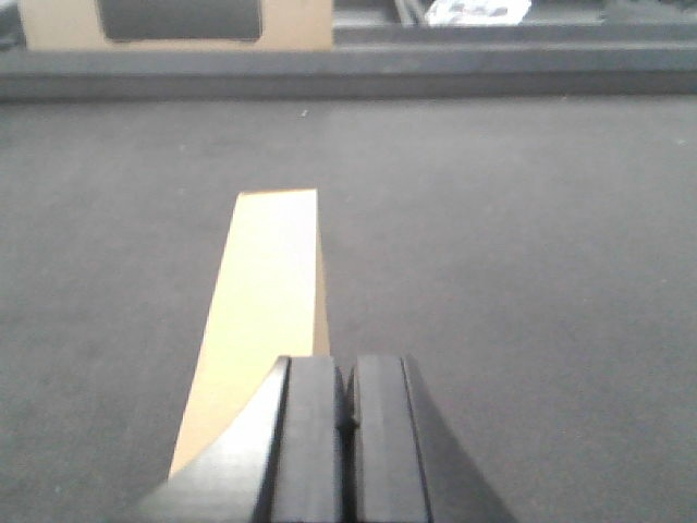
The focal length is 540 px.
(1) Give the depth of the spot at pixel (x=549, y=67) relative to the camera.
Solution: 0.878 m.
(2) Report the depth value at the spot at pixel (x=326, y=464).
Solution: 0.084 m.
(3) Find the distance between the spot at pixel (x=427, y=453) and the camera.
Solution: 0.084 m.
